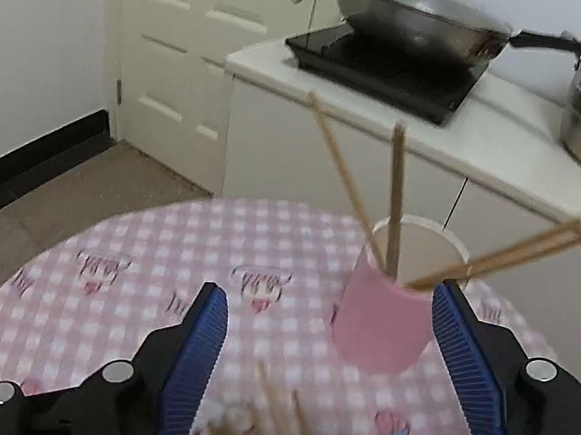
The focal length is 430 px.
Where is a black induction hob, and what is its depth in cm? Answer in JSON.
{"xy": [389, 71], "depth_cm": 61.7}
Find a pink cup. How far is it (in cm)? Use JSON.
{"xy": [386, 311], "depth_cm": 27.5}
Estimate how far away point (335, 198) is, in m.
0.628
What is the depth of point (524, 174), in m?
0.524
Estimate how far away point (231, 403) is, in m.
0.273
